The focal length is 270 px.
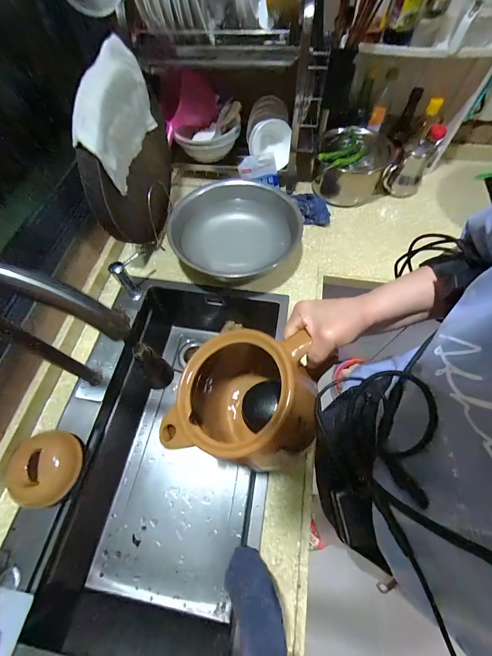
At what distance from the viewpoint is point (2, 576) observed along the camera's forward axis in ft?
1.487

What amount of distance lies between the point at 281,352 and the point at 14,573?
59.4 cm

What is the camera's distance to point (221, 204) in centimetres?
78.0

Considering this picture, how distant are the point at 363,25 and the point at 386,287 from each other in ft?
2.122

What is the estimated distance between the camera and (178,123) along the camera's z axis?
0.843 metres

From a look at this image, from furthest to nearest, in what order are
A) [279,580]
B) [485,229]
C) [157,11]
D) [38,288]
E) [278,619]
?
1. [157,11]
2. [279,580]
3. [278,619]
4. [485,229]
5. [38,288]

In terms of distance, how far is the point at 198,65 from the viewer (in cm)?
62.2

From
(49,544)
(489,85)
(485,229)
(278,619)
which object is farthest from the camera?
(489,85)

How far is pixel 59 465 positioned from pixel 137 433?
0.796 feet

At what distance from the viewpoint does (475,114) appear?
76.0 cm

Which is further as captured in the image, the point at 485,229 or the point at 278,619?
the point at 278,619

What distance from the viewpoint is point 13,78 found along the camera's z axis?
1.578 feet

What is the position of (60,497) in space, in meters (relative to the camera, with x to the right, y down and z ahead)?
(-0.336, 0.306, 0.490)

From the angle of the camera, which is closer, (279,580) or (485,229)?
(485,229)

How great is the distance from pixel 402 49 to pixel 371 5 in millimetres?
137

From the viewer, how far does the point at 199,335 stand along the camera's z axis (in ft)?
3.012

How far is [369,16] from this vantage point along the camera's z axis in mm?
565

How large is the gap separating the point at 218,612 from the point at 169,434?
532 millimetres

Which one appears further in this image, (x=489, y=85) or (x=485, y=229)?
(x=489, y=85)

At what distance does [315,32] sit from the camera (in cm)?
56.8

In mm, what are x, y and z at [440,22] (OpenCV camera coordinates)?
(425, -668, 593)

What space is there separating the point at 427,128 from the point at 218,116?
2.017 ft

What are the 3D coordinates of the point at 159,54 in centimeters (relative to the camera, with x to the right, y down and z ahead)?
(-19.7, -62.3, 61.8)
